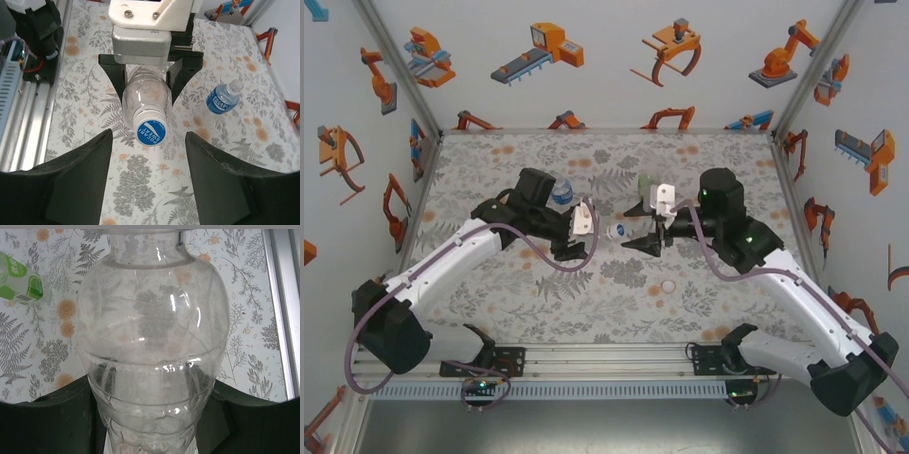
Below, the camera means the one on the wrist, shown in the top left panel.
In the left-right direction, how far is the blue-label bottle located at <221, 98> from the fingers?
Answer: 15.9 cm to the right.
Determine whether the metal rail located at <19, 117> is positioned to the right of the gripper in the frame. (Y/N)
Answer: N.
tcp to the metal rail located at <19, 117> along the approach axis, how far
Answer: 17.3 cm.
if the hand moves 10 cm straight ahead, does it still fall short of the blue-label bottle located at <221, 98>
(Y/N)
Answer: Y.
how far is the cap located at <151, 127> away from the gripper tips
Answer: 1.0 cm.
